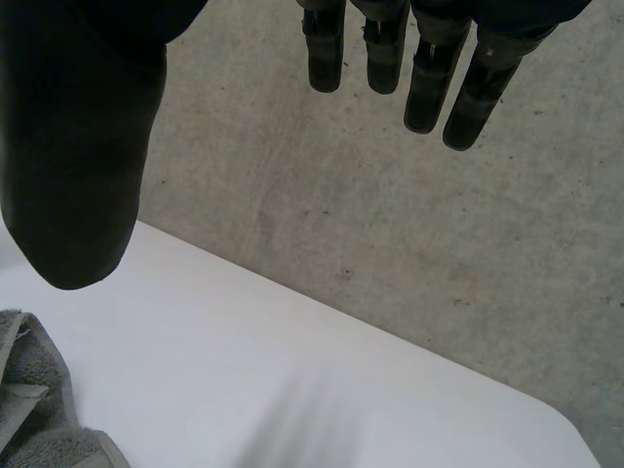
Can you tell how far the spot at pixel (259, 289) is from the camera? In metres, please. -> approx. 0.708 m
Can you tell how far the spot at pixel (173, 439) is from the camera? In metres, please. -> approx. 0.360 m
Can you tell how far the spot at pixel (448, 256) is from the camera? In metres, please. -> approx. 0.677 m
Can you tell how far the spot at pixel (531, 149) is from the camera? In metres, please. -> approx. 0.616 m
